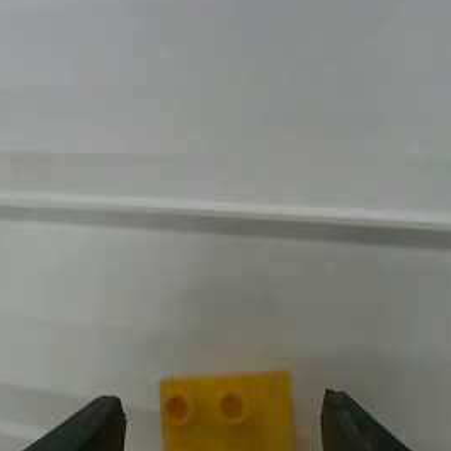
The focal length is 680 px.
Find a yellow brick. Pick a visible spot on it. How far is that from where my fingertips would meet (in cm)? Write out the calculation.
Where the fingertips would meet: at (221, 408), depth ≈ 14.9 cm
Yellow brick: at (228, 431), depth ≈ 17.7 cm
Ahead = object depth - fingertip depth = 17.7 - 14.9 = 2.8 cm
Right of the fingertips ≈ 0.1 cm
Down from the fingertips ≈ 1.0 cm
Straight-line distance = √(ahead² + right² + down²) = √(2.8² + 0.1² + 1.0²) = 3.0 cm
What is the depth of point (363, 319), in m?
0.182
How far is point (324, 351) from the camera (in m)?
0.187
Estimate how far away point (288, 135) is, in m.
0.185
